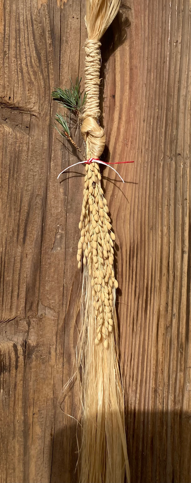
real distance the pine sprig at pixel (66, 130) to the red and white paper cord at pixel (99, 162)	3.2 centimeters
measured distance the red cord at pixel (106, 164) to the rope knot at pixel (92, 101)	4.2 centimeters
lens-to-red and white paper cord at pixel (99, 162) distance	23.0 centimeters
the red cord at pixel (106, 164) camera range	23.4 centimeters
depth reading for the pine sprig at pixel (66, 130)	23.4 centimeters
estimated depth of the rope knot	22.9 centimeters
